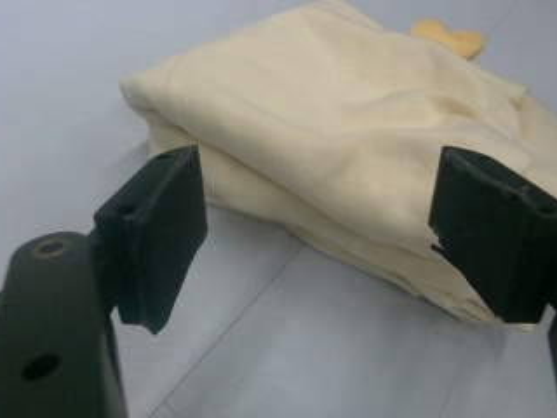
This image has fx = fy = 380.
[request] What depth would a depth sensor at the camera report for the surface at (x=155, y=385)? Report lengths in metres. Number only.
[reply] 0.147
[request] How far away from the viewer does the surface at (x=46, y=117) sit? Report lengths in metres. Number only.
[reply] 0.200
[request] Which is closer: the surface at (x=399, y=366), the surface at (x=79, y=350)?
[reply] surface at (x=79, y=350)
